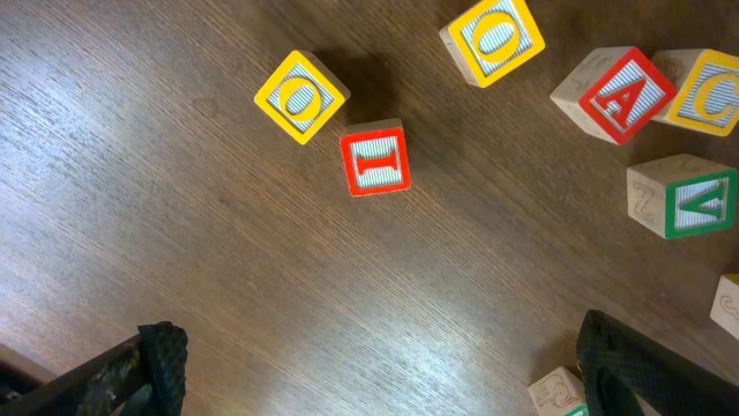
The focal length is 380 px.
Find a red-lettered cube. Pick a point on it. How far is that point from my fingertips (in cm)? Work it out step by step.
Where the fingertips would meet: at (366, 341), depth ~ 9.5 cm
Red-lettered cube: at (373, 140), depth ~ 17.1 cm
Ahead = object depth - fingertip depth = 17.1 - 9.5 = 7.6 cm
Right of the fingertips ~ 0.2 cm
Down from the fingertips ~ -6.5 cm
Distance = sqrt(ahead**2 + right**2 + down**2) = sqrt(7.6**2 + 0.2**2 + (-6.5)**2) = 10.0 cm
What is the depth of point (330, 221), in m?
0.22
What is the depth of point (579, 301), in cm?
23.1
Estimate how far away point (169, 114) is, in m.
0.20
